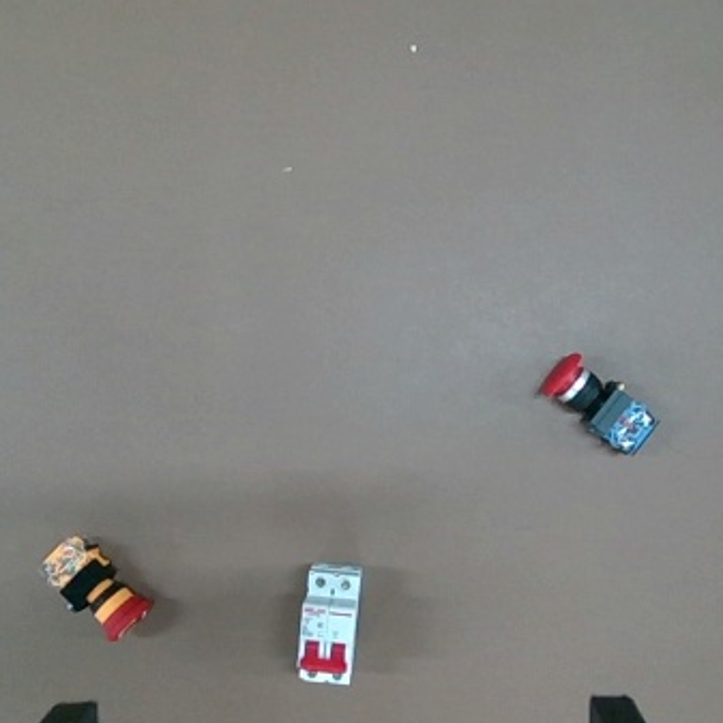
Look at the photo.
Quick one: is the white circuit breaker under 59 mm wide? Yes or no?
Yes.

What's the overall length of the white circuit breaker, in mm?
I'd put the white circuit breaker at 77 mm.

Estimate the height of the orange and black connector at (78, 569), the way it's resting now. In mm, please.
It stands 33 mm high.

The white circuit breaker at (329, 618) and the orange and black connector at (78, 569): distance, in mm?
Somewhere around 186 mm.

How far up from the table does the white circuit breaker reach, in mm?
I'd say 67 mm.

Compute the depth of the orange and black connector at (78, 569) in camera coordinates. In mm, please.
Looks like 588 mm.

